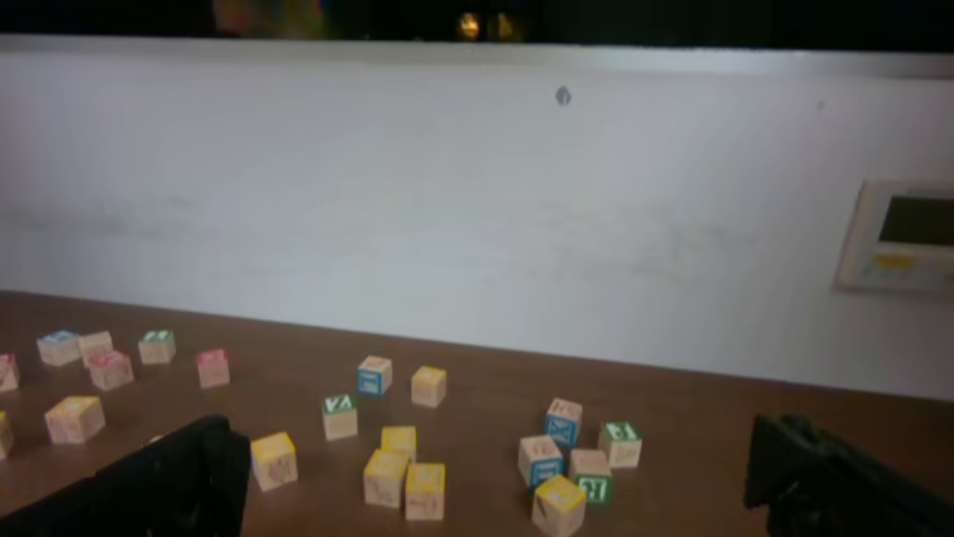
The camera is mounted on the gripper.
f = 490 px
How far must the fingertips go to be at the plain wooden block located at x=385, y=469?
33.8 cm

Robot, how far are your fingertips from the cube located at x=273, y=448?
38.3 cm

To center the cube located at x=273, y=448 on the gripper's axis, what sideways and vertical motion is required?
left: 17.4 cm, down: 24.3 cm

